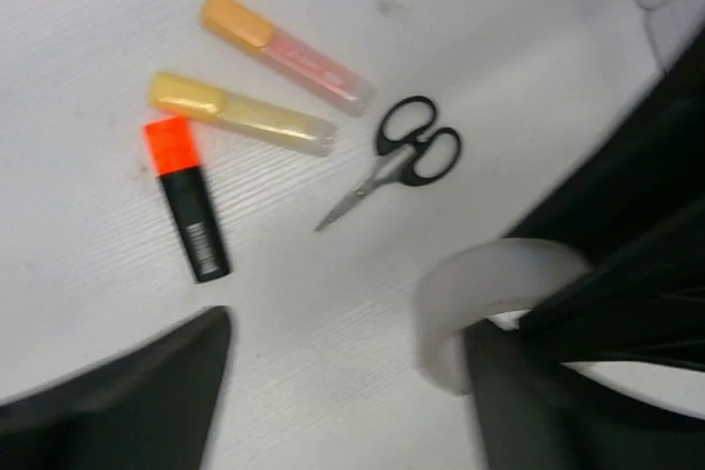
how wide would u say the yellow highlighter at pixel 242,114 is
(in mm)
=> approximately 24 millimetres
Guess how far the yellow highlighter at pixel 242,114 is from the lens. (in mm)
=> approximately 329 millimetres
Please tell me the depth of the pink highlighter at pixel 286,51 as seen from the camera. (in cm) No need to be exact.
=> approximately 33 centimetres
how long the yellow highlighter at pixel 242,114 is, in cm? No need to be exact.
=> approximately 12 centimetres
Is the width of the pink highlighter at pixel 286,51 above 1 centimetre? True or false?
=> true
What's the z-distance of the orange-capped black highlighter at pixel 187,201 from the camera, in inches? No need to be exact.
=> approximately 13 inches
